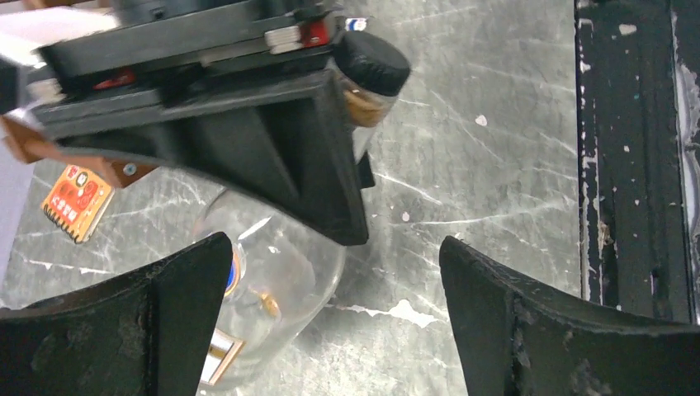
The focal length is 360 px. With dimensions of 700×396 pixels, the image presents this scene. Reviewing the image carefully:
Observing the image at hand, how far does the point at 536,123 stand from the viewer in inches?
11.50

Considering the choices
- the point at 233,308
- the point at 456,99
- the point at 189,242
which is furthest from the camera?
the point at 189,242

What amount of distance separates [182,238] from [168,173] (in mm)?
86

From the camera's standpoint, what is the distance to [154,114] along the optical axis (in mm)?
110

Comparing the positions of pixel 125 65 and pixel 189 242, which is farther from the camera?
pixel 189 242

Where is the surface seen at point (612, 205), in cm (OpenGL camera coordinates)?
(19.5, -0.3, -26.1)

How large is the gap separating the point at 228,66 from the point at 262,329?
0.127 m

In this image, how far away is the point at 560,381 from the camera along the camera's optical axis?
65mm

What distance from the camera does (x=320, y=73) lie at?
11.2 centimetres

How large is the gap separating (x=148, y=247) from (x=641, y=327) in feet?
1.504

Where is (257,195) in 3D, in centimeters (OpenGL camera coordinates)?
(-3.6, 0.2, -14.1)

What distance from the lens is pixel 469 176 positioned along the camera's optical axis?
30.2 centimetres

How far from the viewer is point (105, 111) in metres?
0.111

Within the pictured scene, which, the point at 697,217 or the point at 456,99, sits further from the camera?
the point at 456,99

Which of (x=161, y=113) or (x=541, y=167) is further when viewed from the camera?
(x=541, y=167)

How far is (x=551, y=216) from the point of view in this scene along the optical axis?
0.897ft

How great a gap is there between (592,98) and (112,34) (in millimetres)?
318

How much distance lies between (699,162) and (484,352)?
259mm

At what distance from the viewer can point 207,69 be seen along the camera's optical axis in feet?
0.408

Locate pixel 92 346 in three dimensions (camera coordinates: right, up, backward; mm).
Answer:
(-50, -28, -69)

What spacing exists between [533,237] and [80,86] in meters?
0.289

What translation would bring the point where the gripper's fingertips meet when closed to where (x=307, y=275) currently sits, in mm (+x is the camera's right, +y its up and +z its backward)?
(-15, -20, -31)

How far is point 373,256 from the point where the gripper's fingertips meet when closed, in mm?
173

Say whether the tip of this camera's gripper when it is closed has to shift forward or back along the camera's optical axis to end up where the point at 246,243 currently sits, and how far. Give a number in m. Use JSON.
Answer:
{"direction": "forward", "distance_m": 0.020}

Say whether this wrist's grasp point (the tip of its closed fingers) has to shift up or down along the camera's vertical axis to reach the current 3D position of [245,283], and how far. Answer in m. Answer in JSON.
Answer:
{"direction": "down", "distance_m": 0.022}

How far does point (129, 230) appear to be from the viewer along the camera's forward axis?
43.0 cm

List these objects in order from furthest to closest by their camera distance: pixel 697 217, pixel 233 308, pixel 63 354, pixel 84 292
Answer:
pixel 697 217 > pixel 233 308 > pixel 84 292 > pixel 63 354
